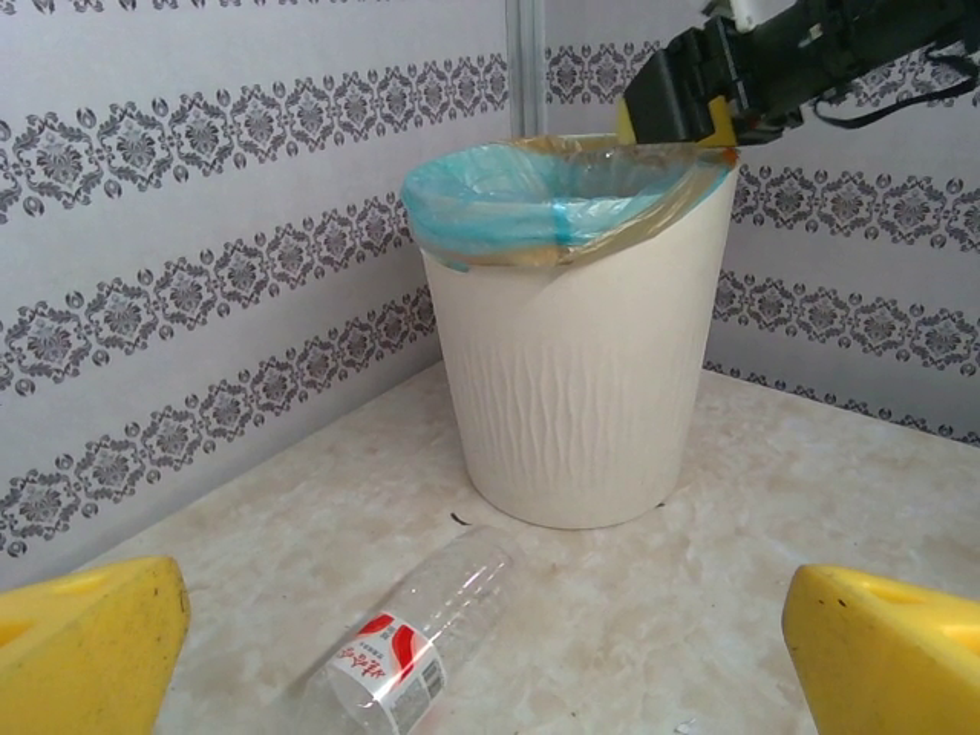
The way the bin at pixel [573, 360] must go, vertically in the frame, to land at the red-and-white label is down.
Increasing the gripper's distance from the bin at pixel [573, 360] requires a lateral move to the left.
Moving the red-and-white label over to the bin at pixel [573, 360] requires a horizontal shift in the frame to the right.
